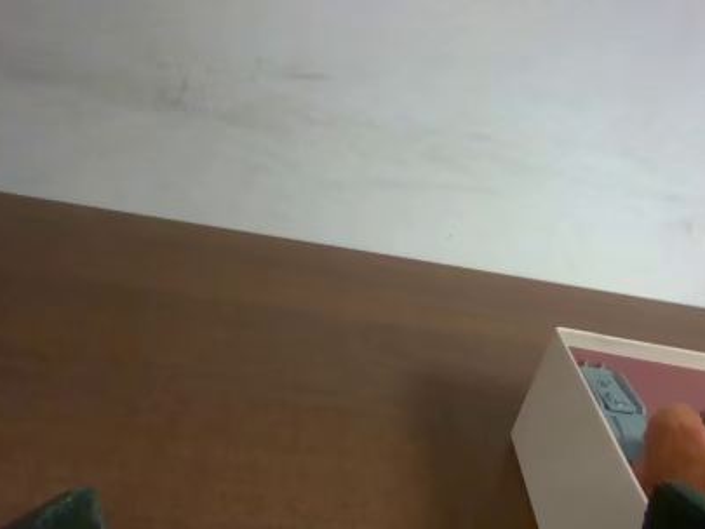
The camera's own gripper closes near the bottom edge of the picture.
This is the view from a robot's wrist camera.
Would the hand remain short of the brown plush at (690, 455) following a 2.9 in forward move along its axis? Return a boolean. True
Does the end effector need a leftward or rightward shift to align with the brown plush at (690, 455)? Right.
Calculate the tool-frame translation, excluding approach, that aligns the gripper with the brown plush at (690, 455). 5.2 in to the right / 3.5 in down.
